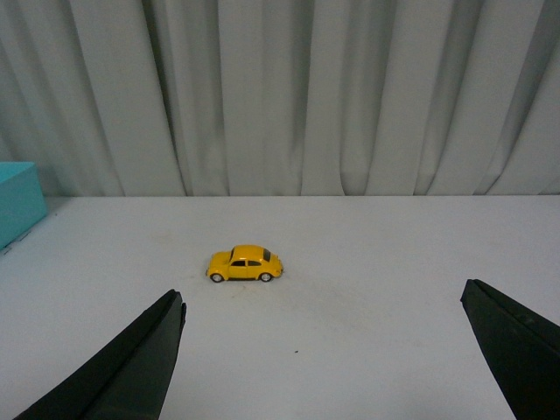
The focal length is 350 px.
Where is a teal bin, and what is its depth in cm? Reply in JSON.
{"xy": [28, 213], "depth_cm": 59.0}
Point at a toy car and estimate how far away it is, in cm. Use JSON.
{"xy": [248, 262], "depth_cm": 45.2}
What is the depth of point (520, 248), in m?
0.548
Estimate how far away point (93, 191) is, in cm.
66.8
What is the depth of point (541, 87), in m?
0.542
